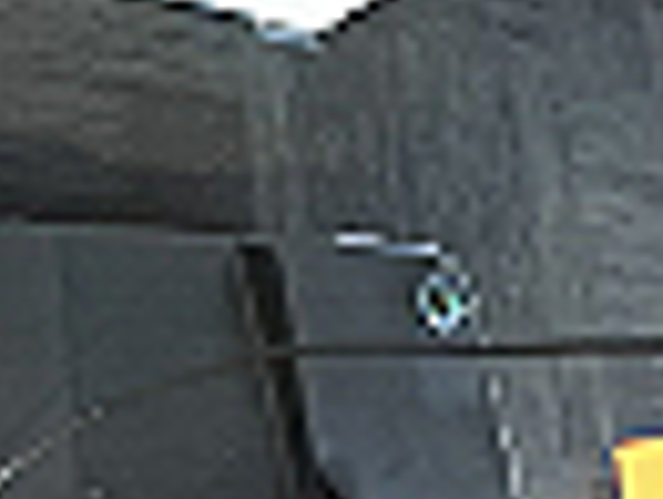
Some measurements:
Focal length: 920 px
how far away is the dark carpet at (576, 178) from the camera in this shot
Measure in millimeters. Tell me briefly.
The estimated depth of the dark carpet at (576, 178) from the camera is 1549 mm.
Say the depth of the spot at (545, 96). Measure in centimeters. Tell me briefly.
The distance between the lens and the spot at (545, 96) is 154.2 cm.
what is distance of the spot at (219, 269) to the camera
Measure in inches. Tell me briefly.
The depth of the spot at (219, 269) is 31.1 in.
